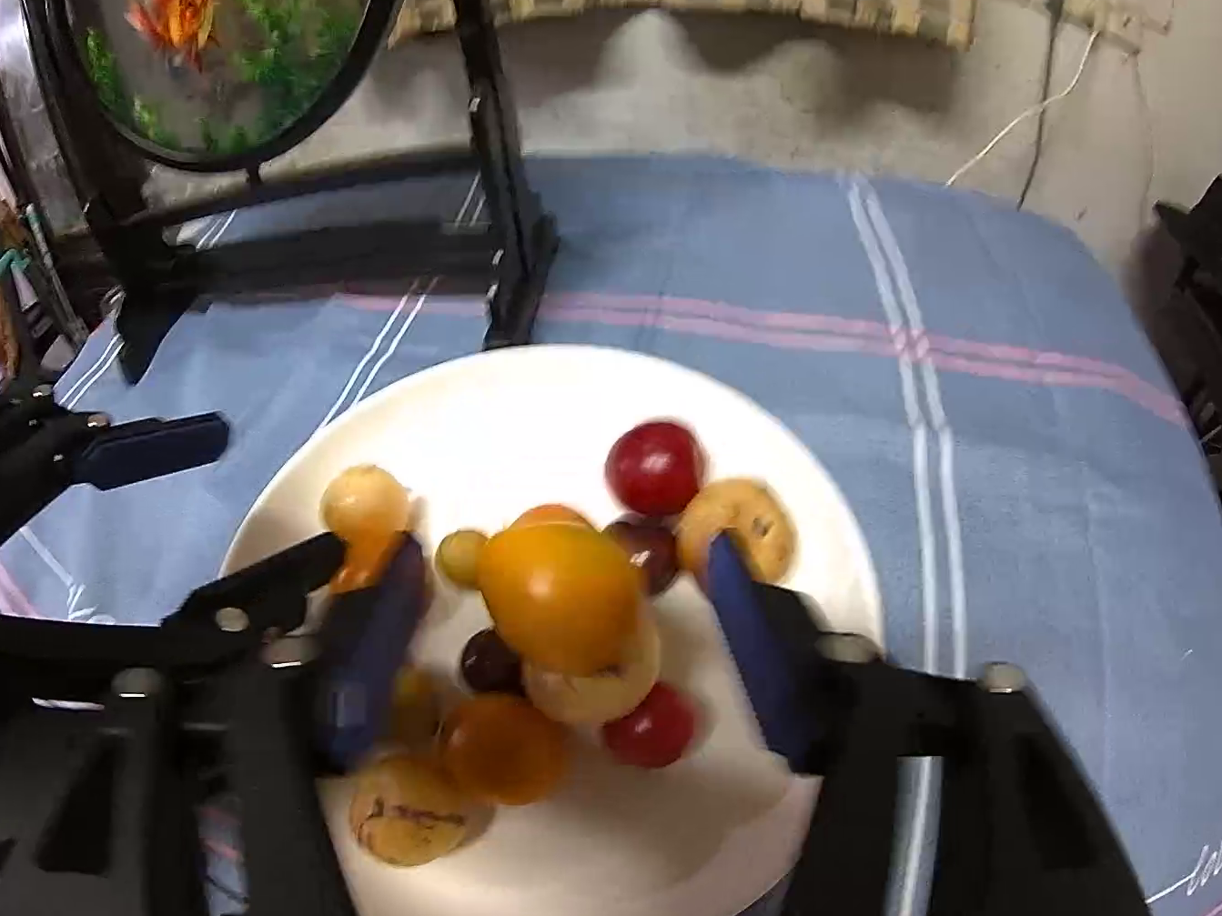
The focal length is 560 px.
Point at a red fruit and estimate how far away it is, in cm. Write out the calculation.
Position in the image: (655, 463)
Endpoints: (605, 468), (704, 468)
Span in the image = 704 - 605 = 99 px
Real span ≈ 3.8 cm
Depth = focal length · real span / span in the image = 560 · 3.8 / 99 = 21.5 cm
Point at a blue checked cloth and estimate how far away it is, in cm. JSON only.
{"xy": [978, 389], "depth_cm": 23.1}
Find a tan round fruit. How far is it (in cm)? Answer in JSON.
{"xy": [746, 508], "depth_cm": 18.6}
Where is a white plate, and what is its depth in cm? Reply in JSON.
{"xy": [604, 873], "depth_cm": 13.1}
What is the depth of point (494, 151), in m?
0.267
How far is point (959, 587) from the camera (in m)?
0.175
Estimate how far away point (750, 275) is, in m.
0.316
